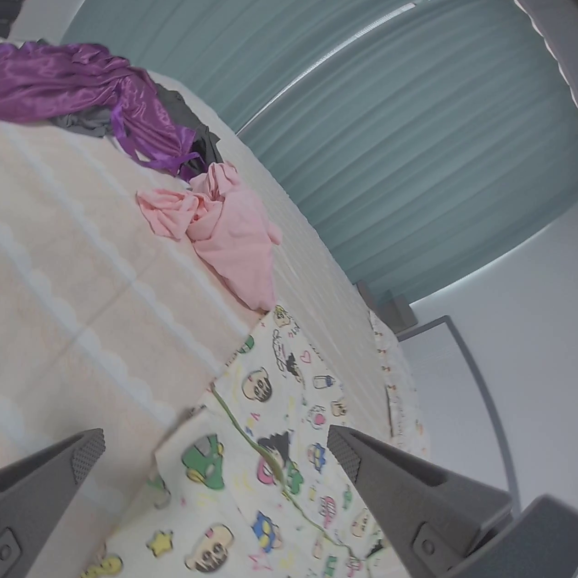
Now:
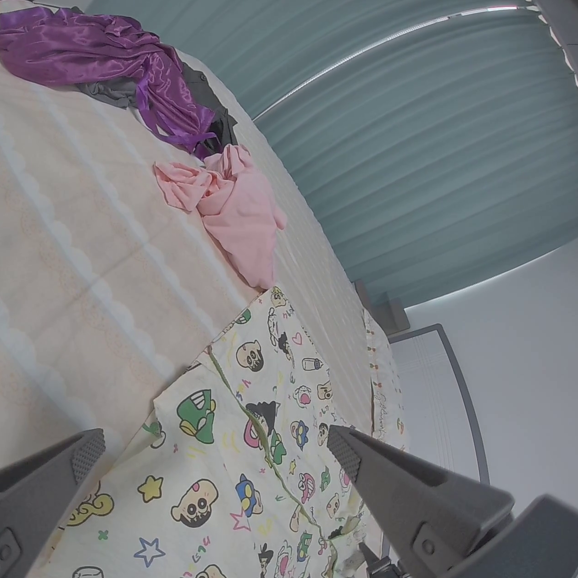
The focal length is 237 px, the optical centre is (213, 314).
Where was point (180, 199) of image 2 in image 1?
[167, 227]
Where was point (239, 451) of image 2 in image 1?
[253, 489]
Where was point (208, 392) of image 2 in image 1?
[213, 437]
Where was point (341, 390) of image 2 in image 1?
[356, 400]
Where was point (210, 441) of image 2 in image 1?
[221, 486]
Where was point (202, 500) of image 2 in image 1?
[217, 545]
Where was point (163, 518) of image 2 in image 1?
[177, 569]
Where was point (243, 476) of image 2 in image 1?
[260, 513]
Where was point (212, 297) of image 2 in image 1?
[210, 328]
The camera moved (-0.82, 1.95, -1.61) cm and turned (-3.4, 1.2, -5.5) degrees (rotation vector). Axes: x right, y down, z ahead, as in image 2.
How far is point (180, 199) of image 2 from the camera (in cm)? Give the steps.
Same point in image 1: (167, 227)
Lens distortion: too large to triangulate
Depth by eye ~ 28.1 cm
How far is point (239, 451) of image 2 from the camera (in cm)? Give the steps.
Same point in image 1: (253, 489)
Lens distortion: too large to triangulate
Depth by eye ~ 22.1 cm
